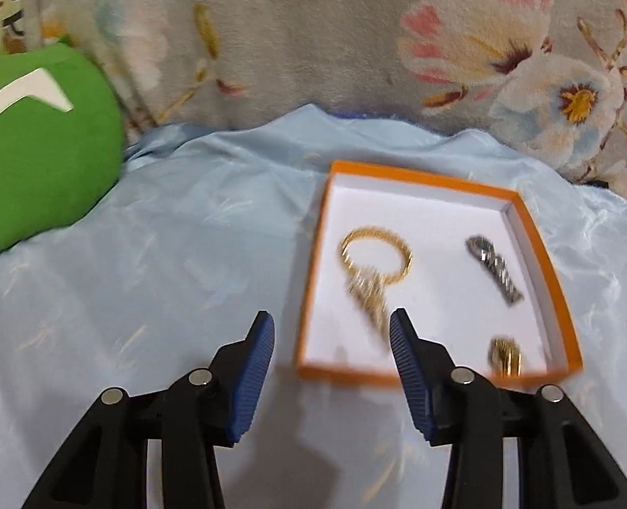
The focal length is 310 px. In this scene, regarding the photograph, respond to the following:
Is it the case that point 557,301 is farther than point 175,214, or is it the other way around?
point 175,214

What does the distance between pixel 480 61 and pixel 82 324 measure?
46.3 centimetres

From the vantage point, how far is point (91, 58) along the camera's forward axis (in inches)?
11.60

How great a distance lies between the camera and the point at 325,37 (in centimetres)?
28.1

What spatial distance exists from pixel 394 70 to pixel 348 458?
36.7 centimetres

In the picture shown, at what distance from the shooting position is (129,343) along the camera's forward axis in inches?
7.19

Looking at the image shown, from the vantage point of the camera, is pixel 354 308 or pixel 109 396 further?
pixel 354 308

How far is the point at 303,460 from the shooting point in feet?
0.480

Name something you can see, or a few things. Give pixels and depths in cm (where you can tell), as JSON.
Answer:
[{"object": "green round cushion", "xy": [20, 159]}, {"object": "tassel", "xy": [365, 289], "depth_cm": 23.0}, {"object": "orange box", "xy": [421, 180], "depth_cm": 29.7}, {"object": "small gold ring", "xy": [505, 355]}, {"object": "light blue satin cloth", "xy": [127, 261], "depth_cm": 23.0}, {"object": "grey floral blanket", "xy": [331, 7], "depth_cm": 25.1}]

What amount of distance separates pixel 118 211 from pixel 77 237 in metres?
0.052

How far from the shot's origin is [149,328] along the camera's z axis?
0.195m

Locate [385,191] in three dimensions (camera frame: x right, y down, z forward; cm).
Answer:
(7.4, -6.5, 31.2)

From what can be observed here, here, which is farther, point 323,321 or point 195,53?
point 195,53

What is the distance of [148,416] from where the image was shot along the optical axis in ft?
0.233

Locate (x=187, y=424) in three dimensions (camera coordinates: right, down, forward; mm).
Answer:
(-32, 43, 66)

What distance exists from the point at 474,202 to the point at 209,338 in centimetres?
28.8

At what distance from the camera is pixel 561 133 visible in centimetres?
30.8

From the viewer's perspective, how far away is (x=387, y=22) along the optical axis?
10.15 inches
